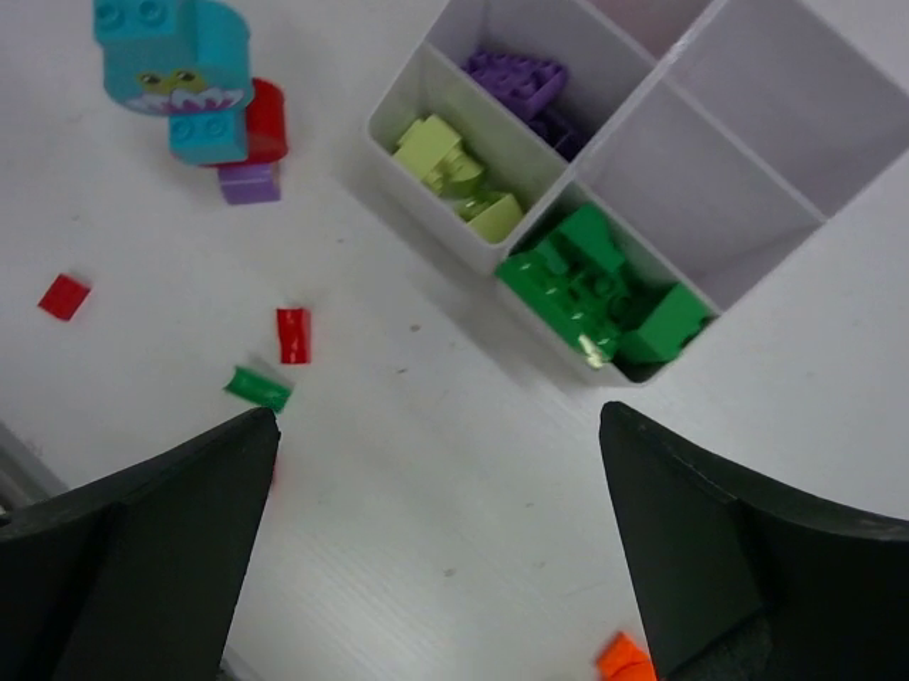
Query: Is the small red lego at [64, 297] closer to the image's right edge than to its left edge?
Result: no
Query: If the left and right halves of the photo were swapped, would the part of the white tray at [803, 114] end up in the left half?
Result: yes
